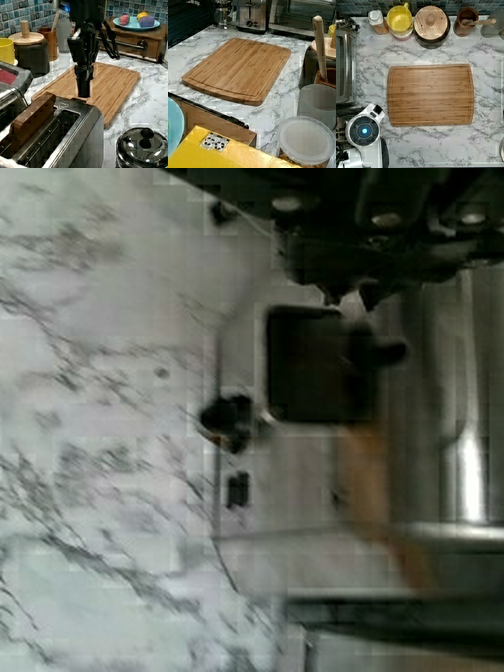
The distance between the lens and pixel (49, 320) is 33 centimetres.
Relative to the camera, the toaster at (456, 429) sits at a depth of 19 centimetres.
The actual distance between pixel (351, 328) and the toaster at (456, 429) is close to 5 centimetres.
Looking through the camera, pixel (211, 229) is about 37 centimetres away.
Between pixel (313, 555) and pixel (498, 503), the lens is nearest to pixel (498, 503).
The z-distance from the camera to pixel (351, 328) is 21 centimetres.
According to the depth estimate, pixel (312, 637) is 28 centimetres from the camera.
